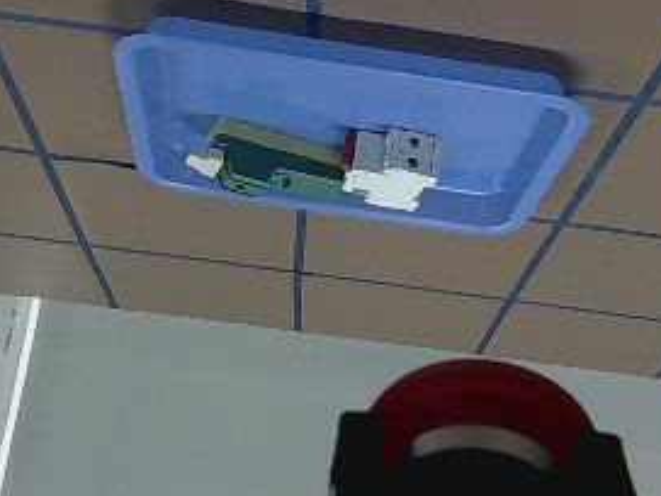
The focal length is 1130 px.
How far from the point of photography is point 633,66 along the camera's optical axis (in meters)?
0.769

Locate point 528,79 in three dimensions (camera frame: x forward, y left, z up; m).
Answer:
(0.780, -0.136, 0.116)

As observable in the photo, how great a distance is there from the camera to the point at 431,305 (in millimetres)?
1310

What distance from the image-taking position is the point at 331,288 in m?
1.296

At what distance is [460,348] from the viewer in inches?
57.92

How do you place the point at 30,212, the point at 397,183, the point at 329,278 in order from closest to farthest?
the point at 397,183 < the point at 30,212 < the point at 329,278

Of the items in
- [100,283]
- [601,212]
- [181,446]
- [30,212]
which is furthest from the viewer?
[181,446]

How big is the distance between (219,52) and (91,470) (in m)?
1.901

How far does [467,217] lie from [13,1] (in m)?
0.416

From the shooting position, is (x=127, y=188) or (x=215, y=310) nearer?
(x=127, y=188)

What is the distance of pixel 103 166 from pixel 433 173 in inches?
12.90

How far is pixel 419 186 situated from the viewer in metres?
0.911

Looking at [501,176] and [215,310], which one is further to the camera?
[215,310]

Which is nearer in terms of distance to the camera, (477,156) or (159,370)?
(477,156)

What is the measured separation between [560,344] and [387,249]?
0.352 m

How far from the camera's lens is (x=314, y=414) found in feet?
8.234

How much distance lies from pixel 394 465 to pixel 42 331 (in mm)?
2512

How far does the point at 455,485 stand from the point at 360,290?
1.121 m

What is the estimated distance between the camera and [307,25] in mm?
769

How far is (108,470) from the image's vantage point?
2505 millimetres

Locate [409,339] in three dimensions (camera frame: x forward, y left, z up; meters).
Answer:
(1.450, -0.102, -0.117)

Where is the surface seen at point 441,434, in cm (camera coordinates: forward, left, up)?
(18.7, -1.8, -3.1)

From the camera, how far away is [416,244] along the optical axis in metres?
1.130
